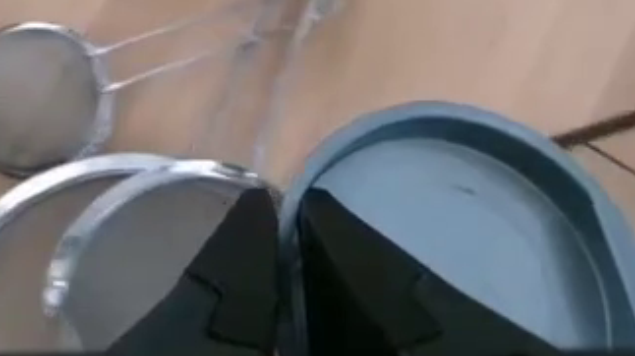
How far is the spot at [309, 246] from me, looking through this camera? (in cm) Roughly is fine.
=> ~9 cm
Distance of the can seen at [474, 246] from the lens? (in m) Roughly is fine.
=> ~0.12 m
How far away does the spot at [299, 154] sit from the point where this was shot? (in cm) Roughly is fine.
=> ~37 cm
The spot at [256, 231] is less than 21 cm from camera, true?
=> yes
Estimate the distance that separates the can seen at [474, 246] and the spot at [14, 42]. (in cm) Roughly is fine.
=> ~27 cm
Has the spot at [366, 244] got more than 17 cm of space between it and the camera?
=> no
